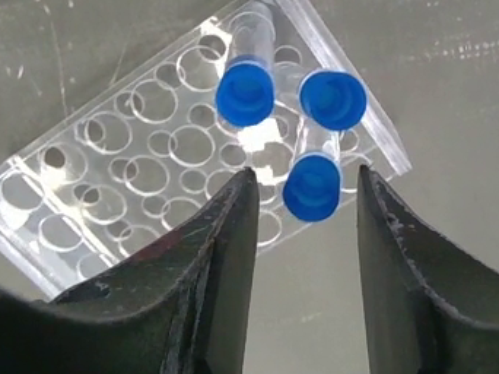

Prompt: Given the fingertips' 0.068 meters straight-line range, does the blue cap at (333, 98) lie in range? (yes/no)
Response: yes

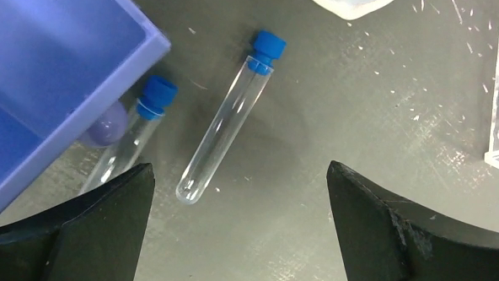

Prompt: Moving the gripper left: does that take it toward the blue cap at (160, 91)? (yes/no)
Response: yes

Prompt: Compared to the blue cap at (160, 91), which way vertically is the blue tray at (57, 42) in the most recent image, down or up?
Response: up

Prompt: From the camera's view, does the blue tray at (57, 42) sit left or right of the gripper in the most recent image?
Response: left

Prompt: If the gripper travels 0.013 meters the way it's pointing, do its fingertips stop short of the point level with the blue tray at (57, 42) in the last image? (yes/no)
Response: yes

